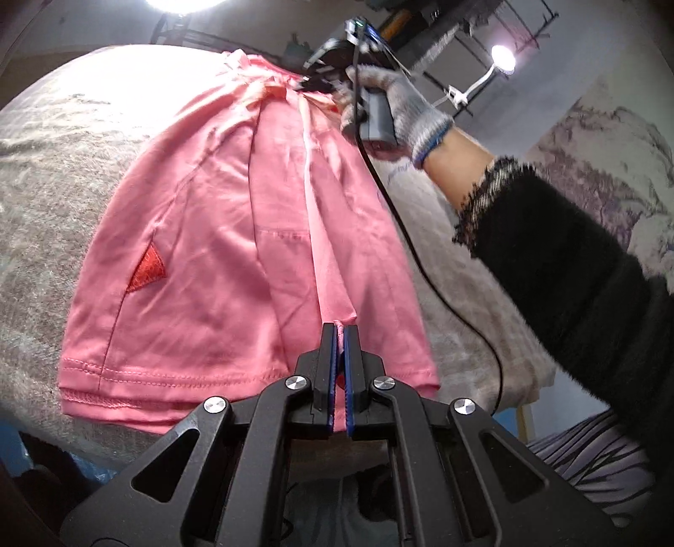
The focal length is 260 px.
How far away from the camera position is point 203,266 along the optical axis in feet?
0.427

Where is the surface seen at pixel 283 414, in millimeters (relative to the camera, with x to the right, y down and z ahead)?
(-16, 42, 65)

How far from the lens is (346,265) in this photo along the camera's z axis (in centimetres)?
18.8

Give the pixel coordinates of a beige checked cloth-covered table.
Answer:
(46, 177)

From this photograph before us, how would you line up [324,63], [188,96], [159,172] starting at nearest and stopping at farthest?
1. [159,172]
2. [188,96]
3. [324,63]

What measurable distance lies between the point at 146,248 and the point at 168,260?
0.050ft

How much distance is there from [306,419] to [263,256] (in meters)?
0.108

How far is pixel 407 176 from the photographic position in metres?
0.402

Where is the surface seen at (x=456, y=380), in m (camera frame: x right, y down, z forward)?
(0.101, 0.098, 0.191)

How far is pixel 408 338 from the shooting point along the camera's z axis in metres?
0.180

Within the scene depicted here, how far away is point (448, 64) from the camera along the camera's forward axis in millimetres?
1075

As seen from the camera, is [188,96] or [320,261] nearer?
[320,261]

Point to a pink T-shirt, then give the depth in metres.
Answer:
(219, 235), 0.145 metres

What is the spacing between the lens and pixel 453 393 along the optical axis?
0.180 meters

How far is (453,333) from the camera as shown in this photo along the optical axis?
0.738ft

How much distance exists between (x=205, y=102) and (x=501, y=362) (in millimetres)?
436

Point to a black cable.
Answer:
(418, 261)

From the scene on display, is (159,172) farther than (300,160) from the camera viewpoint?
No

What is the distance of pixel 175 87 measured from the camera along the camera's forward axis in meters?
0.208

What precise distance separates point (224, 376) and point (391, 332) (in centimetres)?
11.5
